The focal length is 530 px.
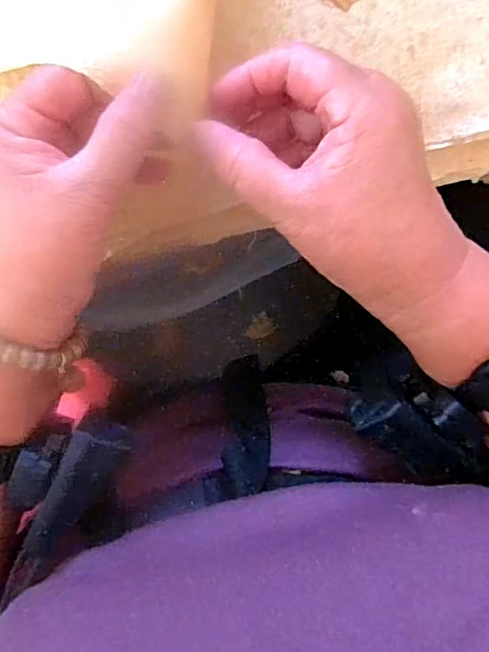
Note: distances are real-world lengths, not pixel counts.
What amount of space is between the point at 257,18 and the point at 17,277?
20.4 cm

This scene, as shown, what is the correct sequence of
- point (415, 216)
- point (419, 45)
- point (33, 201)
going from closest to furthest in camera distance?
point (33, 201) → point (415, 216) → point (419, 45)

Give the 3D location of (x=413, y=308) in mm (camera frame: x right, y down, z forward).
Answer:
(72, -8, 237)

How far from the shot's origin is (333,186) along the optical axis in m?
0.217

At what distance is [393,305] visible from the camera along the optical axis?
239 mm

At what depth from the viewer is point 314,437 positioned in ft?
1.099

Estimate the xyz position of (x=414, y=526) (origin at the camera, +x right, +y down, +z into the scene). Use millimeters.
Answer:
(70, 83, 237)

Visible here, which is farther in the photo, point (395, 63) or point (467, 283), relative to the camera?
point (395, 63)

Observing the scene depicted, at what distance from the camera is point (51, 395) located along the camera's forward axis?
24.1cm

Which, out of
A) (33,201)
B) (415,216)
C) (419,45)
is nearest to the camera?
(33,201)

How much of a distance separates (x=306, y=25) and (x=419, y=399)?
0.216 metres

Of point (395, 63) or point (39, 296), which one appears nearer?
point (39, 296)

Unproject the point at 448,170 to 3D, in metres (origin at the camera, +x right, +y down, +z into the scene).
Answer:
(0.130, -0.101, 0.348)

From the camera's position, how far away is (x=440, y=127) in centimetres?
33.1

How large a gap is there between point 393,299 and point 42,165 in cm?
15.7

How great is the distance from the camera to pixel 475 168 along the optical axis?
0.350 metres

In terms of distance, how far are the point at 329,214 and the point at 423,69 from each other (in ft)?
0.533

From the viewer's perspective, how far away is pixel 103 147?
0.202 m

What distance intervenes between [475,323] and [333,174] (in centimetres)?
8.8

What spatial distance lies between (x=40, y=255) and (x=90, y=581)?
0.149 meters

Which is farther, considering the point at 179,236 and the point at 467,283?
the point at 179,236

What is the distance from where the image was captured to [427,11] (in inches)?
12.16

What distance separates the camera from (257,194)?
8.85 inches
